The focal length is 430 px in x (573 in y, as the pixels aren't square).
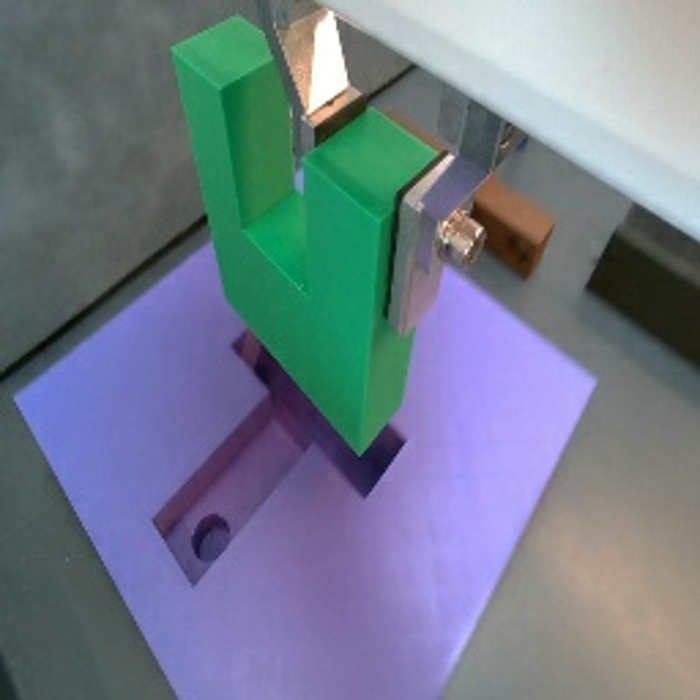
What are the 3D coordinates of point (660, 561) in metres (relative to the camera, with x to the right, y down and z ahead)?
(0.188, 0.092, 0.250)

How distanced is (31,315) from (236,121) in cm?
24.0

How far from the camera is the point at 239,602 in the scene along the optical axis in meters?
0.185

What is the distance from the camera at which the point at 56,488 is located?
263 mm

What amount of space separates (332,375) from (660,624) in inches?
8.52

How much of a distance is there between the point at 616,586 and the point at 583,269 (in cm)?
20.3

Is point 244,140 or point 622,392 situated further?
point 622,392

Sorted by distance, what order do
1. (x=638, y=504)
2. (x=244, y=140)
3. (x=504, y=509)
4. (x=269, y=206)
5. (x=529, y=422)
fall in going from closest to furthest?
(x=244, y=140) < (x=269, y=206) < (x=504, y=509) < (x=529, y=422) < (x=638, y=504)

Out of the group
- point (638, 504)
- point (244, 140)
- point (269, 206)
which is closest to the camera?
point (244, 140)

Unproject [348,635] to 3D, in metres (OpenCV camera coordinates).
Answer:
(0.003, 0.090, 0.180)

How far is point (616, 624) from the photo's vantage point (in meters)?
0.233

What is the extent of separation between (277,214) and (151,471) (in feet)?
0.377

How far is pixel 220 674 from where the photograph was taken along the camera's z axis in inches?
6.77

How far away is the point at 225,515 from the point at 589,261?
0.336 m

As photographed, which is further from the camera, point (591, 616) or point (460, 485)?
point (591, 616)

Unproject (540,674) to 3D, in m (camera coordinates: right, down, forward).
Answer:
(0.103, 0.126, 0.221)

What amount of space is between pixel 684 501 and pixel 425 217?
0.879 ft

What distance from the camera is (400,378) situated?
0.179 meters

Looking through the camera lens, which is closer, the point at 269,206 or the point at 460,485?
the point at 269,206

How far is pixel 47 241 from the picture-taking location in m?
0.307

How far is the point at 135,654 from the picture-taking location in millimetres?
222

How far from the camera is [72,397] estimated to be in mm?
230

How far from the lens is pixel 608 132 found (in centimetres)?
6.2
